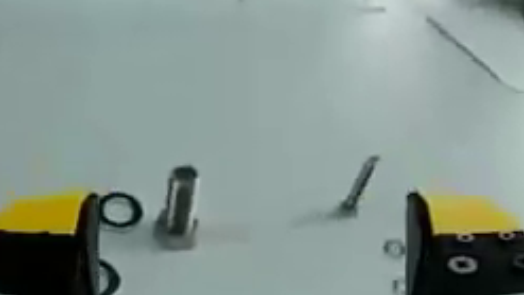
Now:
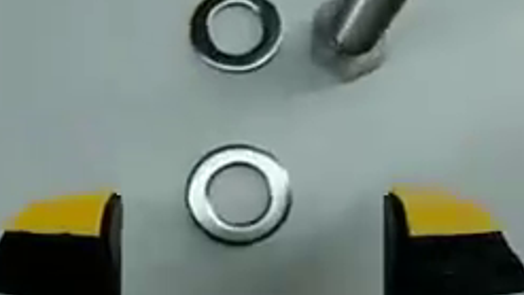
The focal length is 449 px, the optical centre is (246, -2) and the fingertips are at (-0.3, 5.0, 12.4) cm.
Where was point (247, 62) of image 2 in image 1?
[120, 227]
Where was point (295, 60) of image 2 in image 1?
[144, 233]
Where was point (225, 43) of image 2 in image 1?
[111, 216]
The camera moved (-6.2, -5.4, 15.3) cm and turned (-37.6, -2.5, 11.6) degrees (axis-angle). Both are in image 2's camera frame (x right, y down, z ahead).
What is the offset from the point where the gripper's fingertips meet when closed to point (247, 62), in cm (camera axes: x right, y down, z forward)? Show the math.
Match in image 1: (120, 227)
Lens distortion: too large to triangulate
Depth ~ 17.1 cm
Right of the camera = (x - centre x) * depth / focal length = (247 - 246) * 17.1 / 449 = 0.0 cm
Down from the camera = (y - centre y) * depth / focal length = (62 - (-2)) * 17.1 / 449 = 2.4 cm
Offset = (right, down, depth) - fingertips = (0.0, 2.4, 17.1) - (-0.3, 5.0, 12.4) = (0.3, -2.6, 4.7) cm
Between the fingers? no
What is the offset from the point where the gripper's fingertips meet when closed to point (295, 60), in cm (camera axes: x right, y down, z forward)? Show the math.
Match in image 1: (144, 233)
Lens distortion: too large to triangulate
Depth ~ 17.3 cm
Right of the camera = (x - centre x) * depth / focal length = (295 - 246) * 17.3 / 449 = 1.9 cm
Down from the camera = (y - centre y) * depth / focal length = (60 - (-2)) * 17.3 / 449 = 2.4 cm
Offset = (right, down, depth) - fingertips = (1.9, 2.4, 17.3) - (-0.3, 5.0, 12.4) = (2.2, -2.6, 4.9) cm
Between the fingers? no
